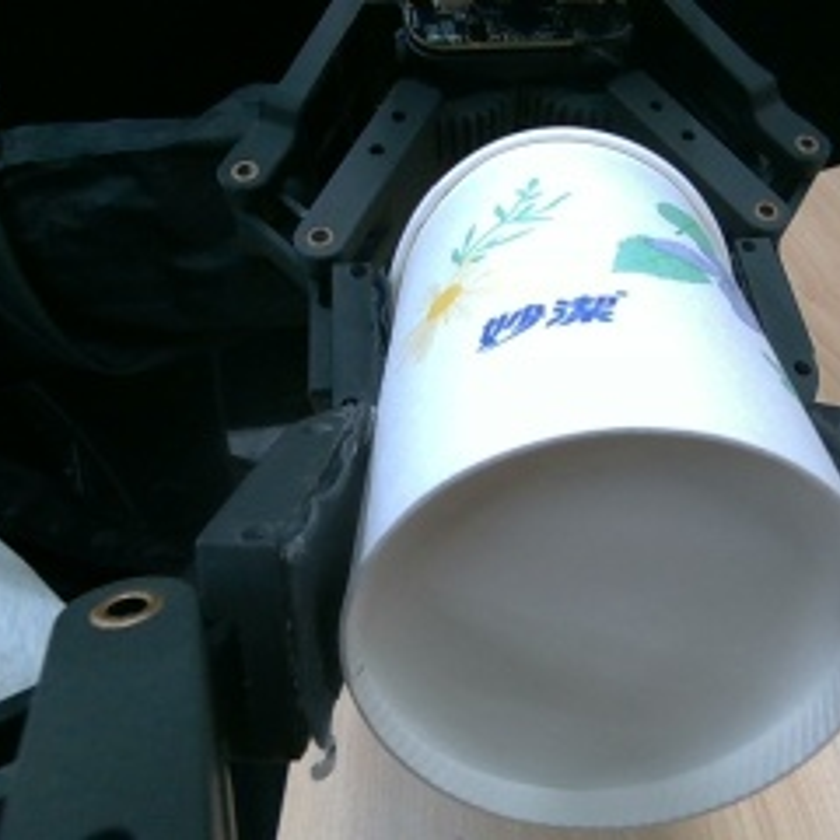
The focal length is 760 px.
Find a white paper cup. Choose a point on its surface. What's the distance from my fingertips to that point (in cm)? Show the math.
Where the fingertips would meet: at (583, 464), depth: about 11.2 cm
White paper cup: at (621, 600), depth: about 7.3 cm
Forward = object depth - fingertip depth = 7.3 - 11.2 = -3.9 cm
Right of the fingertips: about 0.1 cm
Down from the fingertips: about 1.1 cm
Total distance = sqrt(forward^2 + right^2 + down^2) = sqrt((-3.9)^2 + 0.1^2 + 1.1^2) = 4.1 cm
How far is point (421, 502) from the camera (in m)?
0.07
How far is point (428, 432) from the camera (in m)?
0.07
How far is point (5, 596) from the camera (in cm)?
28.7
